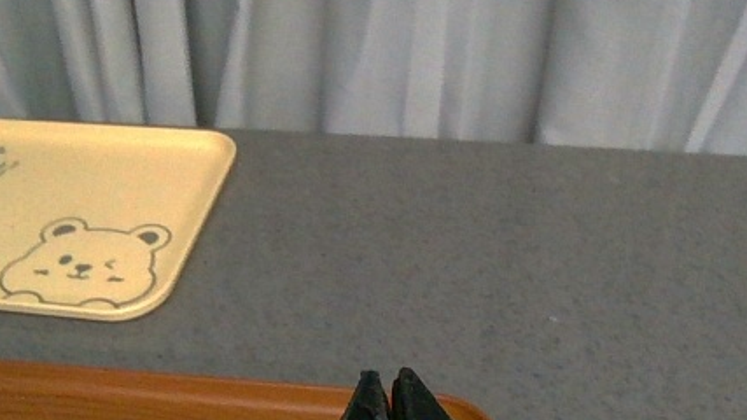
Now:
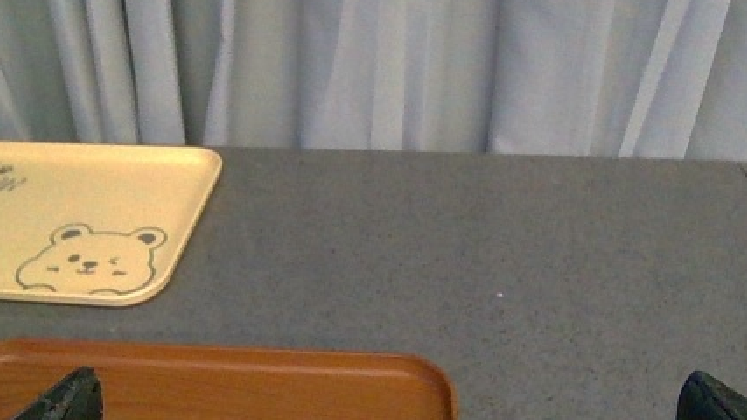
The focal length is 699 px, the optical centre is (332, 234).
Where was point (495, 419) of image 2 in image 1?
out of view
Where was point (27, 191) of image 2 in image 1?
[18, 177]
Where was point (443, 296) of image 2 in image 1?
[488, 318]
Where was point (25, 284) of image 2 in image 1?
[8, 290]
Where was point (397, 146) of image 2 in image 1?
[433, 133]
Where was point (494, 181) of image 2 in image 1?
[542, 177]
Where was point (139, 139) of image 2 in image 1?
[144, 117]
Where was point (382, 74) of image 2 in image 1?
[419, 52]
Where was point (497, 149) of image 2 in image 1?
[546, 139]
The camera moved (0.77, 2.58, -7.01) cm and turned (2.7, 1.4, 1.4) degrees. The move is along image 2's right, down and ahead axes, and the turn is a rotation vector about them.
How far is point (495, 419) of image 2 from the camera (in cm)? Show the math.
In image 1: out of view, so can't triangulate
Depth ~ 40.3 cm
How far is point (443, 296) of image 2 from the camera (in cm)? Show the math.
In image 1: (488, 318)
Lens distortion: small
Without the rotation = (488, 318) rotated by (-2.7, -1.4, -1.4) degrees = (474, 347)
Shift in y = 347 - 296 = 51 px
Pixels from centre = 347 - 234 = 113 px
Depth = (focal length * move down - pixels from centre * move ahead) / shift = (699 * 2.58 - 113 * (-7.01)) / 51 = (1803.42 - (-792.13)) / 51 = 2595.55 / 51 = 50.9 cm
